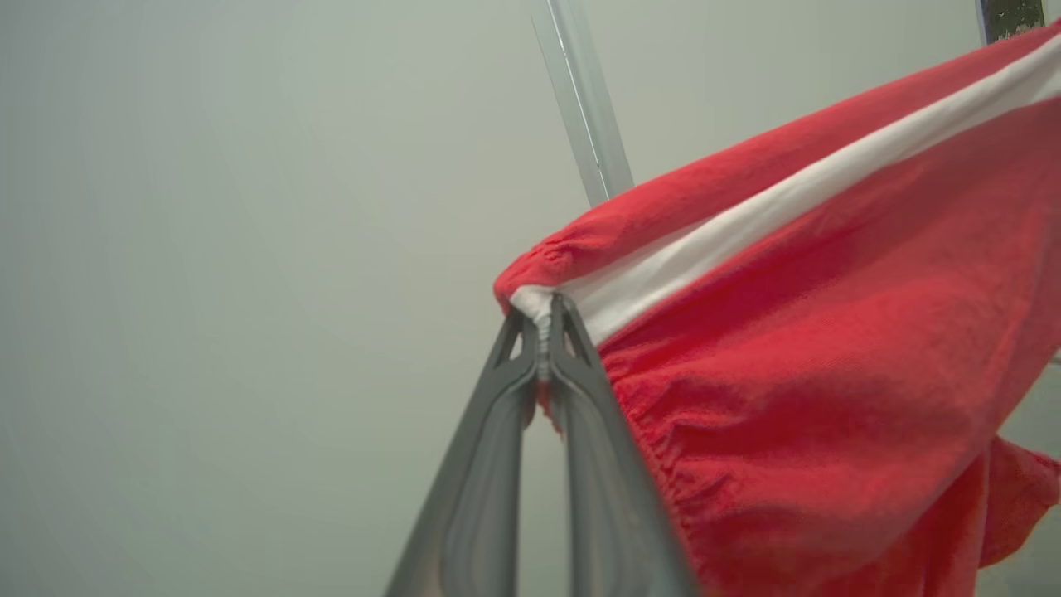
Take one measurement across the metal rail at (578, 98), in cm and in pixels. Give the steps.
Real size: about 7.0 cm
Opposite edges: (558, 104), (607, 90)
Size in pixels = sqrt((607 - 558)^2 + (104 - 90)^2) = 51 px
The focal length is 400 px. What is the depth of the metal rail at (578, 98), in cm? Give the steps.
Depth = focal length * real size / size in pixels = 400 * 7.0 / 51 = 54.9 cm
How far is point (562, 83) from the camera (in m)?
0.52
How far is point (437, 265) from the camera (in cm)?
49.0
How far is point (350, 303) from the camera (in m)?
0.46
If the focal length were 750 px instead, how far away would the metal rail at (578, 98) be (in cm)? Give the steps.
Depth = focal length * real size / size in pixels = 750 * 7.0 / 51 = 102.9 cm
